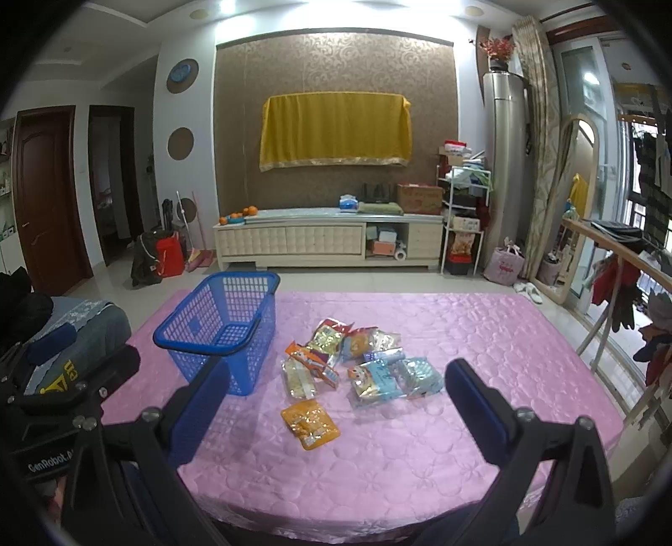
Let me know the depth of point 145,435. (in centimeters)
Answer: Around 5.1 centimeters
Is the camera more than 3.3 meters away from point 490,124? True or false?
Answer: False
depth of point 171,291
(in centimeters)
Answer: Around 160.3 centimeters
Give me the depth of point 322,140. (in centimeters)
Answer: Around 169.0 centimeters
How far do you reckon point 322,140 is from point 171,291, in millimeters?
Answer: Around 1578 millimeters
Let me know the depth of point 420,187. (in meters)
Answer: Around 1.650 meters
